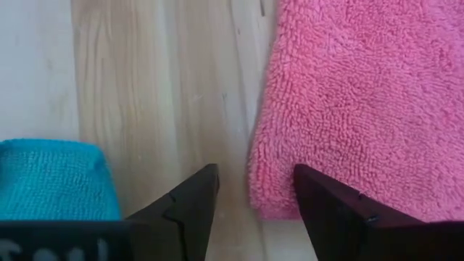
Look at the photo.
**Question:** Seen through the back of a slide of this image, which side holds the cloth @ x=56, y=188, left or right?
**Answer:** right

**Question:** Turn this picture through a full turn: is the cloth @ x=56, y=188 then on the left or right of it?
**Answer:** left

